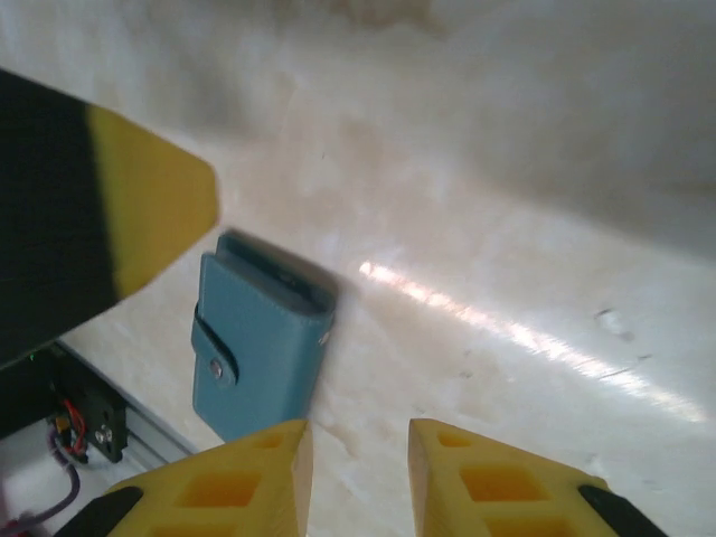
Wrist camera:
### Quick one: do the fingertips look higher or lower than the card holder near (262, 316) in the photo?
Lower

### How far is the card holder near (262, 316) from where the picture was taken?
About 193 millimeters

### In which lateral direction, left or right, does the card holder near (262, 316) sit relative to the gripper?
Left

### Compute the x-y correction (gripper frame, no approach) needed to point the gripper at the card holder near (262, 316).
Left by 42 millimeters and down by 29 millimeters

